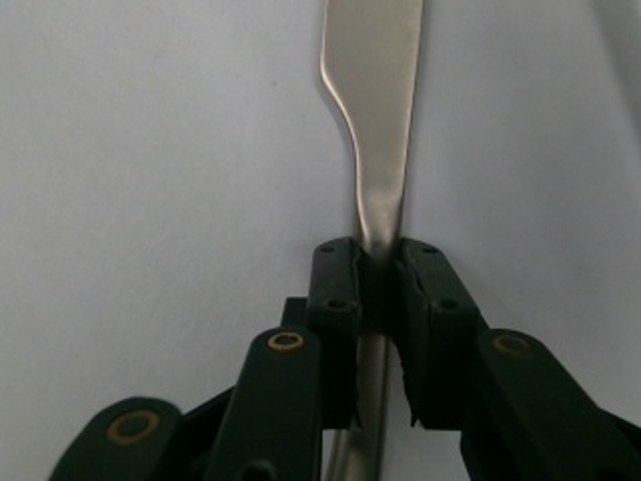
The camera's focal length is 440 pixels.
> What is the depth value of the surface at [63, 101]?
9.8 cm
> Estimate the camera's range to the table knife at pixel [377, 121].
9.0 cm
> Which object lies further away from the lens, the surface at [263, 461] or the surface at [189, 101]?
The surface at [189, 101]
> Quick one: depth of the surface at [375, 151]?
9.5 cm
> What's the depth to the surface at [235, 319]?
11.0 cm
